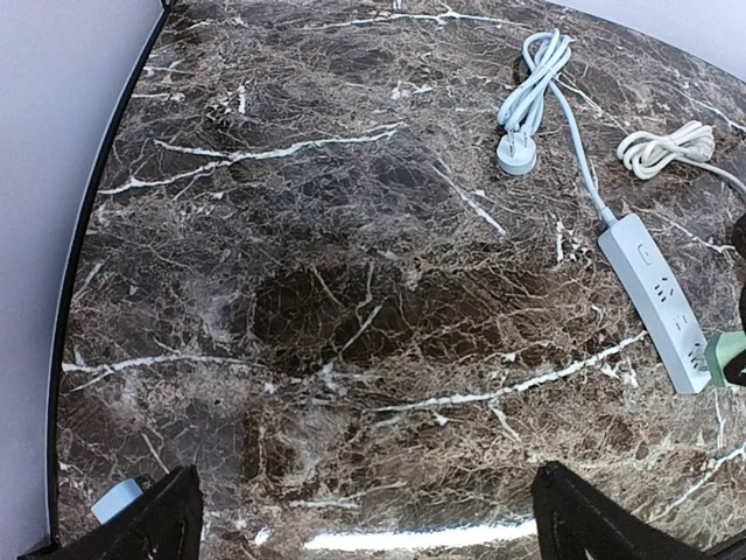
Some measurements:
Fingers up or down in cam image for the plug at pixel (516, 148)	up
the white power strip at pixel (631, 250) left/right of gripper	right
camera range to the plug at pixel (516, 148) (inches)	12.5
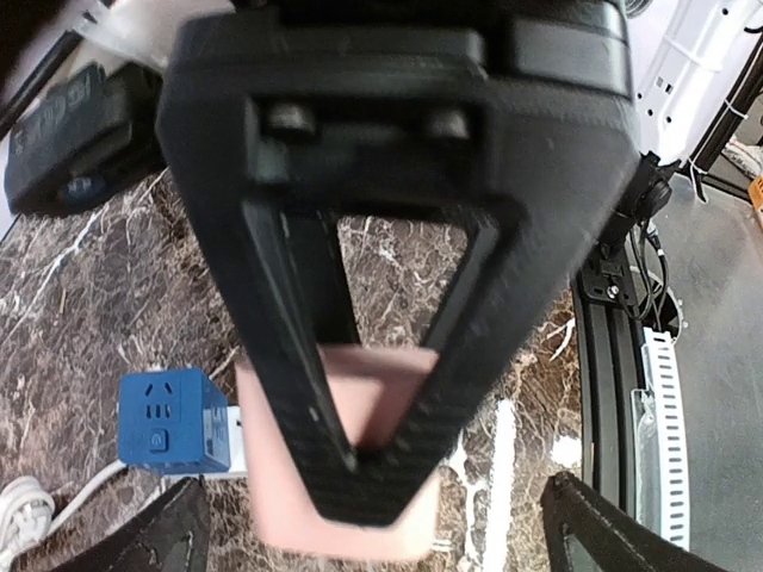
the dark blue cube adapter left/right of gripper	left
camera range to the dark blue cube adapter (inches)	8.5
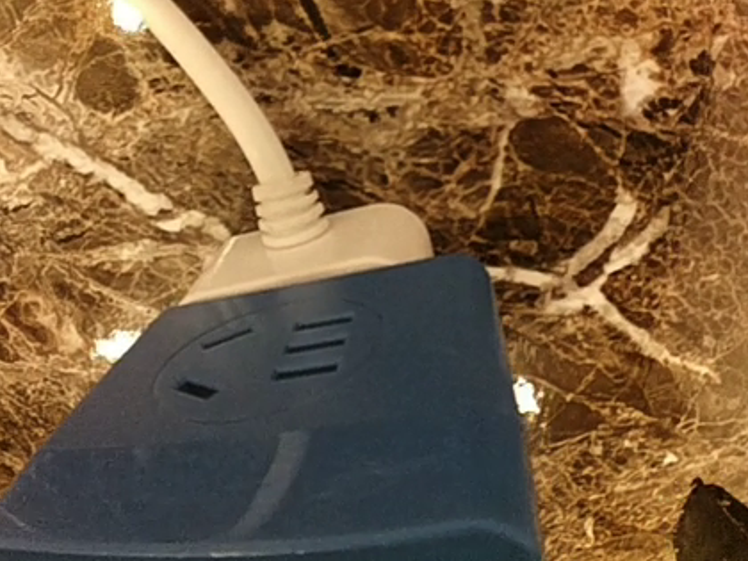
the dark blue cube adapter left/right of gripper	left
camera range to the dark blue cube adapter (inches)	2.1
